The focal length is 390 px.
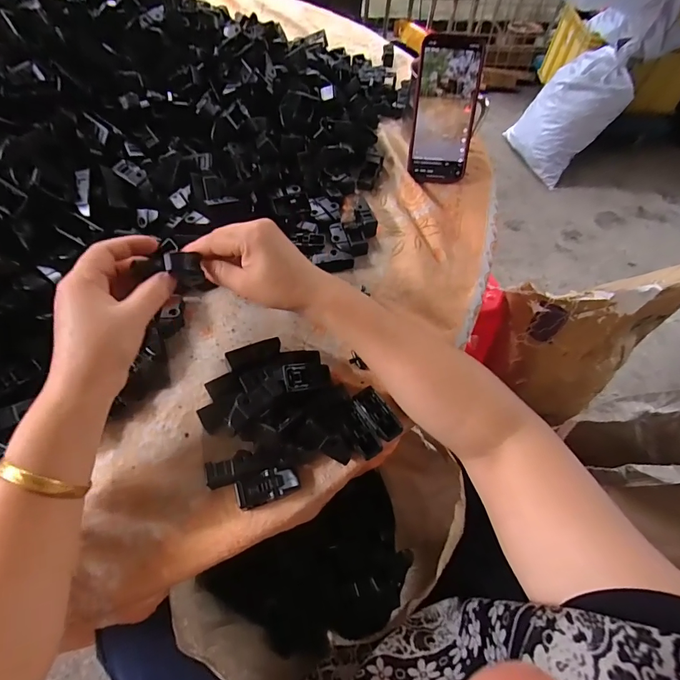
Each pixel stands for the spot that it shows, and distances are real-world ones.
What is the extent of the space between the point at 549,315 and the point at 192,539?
59.9 cm

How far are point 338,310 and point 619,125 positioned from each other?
4.571ft

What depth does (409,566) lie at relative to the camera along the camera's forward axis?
0.539 m

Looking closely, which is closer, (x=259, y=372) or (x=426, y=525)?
(x=259, y=372)

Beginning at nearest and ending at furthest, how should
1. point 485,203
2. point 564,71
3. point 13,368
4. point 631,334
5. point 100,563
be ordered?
point 100,563 < point 13,368 < point 485,203 < point 631,334 < point 564,71

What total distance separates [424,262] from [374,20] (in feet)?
6.717

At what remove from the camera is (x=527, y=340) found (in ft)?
2.302

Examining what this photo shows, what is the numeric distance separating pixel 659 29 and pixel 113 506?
157.9 centimetres

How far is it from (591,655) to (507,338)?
67.0 cm

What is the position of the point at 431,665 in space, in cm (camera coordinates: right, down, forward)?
(7.5, 26.7, 32.1)

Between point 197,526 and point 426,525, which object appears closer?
point 197,526

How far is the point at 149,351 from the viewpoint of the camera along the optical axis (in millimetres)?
355

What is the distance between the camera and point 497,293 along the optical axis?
2.585ft

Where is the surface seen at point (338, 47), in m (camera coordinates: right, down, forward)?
(-0.003, -0.489, 0.654)

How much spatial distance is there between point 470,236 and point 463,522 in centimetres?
33.6

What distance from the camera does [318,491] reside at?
1.055 feet

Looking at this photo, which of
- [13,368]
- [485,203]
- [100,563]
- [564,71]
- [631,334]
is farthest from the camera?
[564,71]

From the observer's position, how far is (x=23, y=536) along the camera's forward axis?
233 mm

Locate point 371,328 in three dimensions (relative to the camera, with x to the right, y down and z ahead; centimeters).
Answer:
(2.7, -1.0, 32.5)

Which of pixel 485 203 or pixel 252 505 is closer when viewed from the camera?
pixel 252 505

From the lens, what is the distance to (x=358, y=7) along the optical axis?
58.13 inches

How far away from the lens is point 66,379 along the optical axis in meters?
0.252

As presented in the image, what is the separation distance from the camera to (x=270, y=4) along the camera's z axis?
72.7 centimetres
